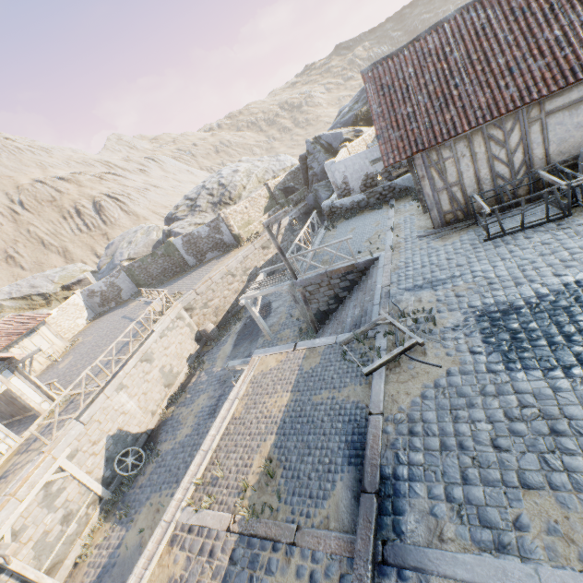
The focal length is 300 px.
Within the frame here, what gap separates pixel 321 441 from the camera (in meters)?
6.02

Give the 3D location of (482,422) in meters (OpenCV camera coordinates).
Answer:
(3.13, 2.15, 4.85)

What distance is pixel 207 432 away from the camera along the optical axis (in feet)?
42.5

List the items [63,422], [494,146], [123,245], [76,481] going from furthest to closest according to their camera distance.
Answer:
1. [123,245]
2. [63,422]
3. [76,481]
4. [494,146]

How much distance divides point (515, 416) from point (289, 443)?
4.16 m

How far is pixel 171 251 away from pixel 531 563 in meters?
29.0

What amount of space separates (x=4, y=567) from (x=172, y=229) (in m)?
26.2

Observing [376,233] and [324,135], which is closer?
[376,233]

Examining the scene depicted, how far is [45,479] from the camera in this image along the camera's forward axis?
10601 mm

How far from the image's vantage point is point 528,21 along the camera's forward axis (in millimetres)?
8528

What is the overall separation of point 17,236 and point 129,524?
6043cm

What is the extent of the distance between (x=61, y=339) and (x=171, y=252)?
37.5 feet

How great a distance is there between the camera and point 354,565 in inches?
161

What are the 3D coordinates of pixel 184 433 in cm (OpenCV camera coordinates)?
(-493, 652, 1362)

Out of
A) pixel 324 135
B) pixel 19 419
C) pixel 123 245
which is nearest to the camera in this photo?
pixel 19 419

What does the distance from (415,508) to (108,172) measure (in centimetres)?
8332

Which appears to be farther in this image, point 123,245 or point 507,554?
point 123,245

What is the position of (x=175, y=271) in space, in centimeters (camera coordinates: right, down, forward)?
(-1138, -197, 2892)

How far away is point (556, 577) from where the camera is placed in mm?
3224

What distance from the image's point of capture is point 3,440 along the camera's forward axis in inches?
497

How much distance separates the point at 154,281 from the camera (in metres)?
29.9

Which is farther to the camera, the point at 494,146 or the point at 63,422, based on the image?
the point at 63,422

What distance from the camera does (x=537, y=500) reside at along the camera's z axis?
3796 mm
